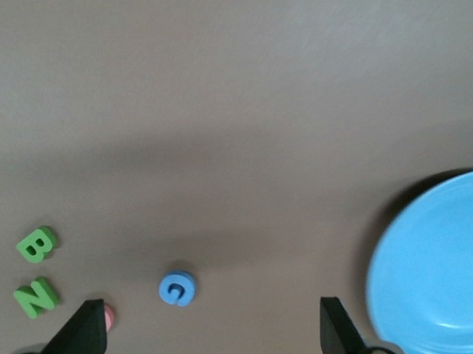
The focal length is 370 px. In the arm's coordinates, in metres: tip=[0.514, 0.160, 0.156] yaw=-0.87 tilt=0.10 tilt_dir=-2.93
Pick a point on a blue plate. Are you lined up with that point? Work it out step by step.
Blue plate: pixel (451, 286)
Going straight down, the gripper lands at: (231, 203)
Offset right in the image ≈ 0.197 m
Offset up in the image ≈ -0.076 m
Image right, in the arm's axes = (cos(yaw), sin(yaw)) = (cos(-0.87), sin(-0.87)) = (0.645, -0.764)
Image up, in the arm's axes = (-sin(yaw), cos(yaw)) = (0.764, 0.645)
Move = offset right * image right + offset up * image up = 0.197 * (0.645, -0.764) + (-0.076) * (0.764, 0.645) = (0.069, -0.200) m
Goal = tip + move = (0.514, 0.160) + (0.069, -0.200) = (0.583, -0.040) m
Distance to move = sqrt(0.069^2 + (-0.200)^2) = 0.212 m
Lined up (within 0.02 m)? 0.212 >= 0.02, so no
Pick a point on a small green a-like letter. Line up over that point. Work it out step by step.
Small green a-like letter: pixel (39, 297)
Going straight down, the gripper lands at: (231, 203)
Offset right in the image ≈ -0.180 m
Offset up in the image ≈ -0.089 m
Image right, in the arm's axes = (cos(yaw), sin(yaw)) = (cos(-0.87), sin(-0.87)) = (0.645, -0.764)
Image up, in the arm's axes = (-sin(yaw), cos(yaw)) = (0.764, 0.645)
Move = offset right * image right + offset up * image up = -0.180 * (0.645, -0.764) + (-0.089) * (0.764, 0.645) = (-0.184, 0.080) m
Goal = tip + move = (0.514, 0.160) + (-0.184, 0.080) = (0.330, 0.240) m
Distance to move = sqrt((-0.184)^2 + 0.080^2) = 0.201 m
Already lined up (within 0.02 m)? 0.201 >= 0.02, so no
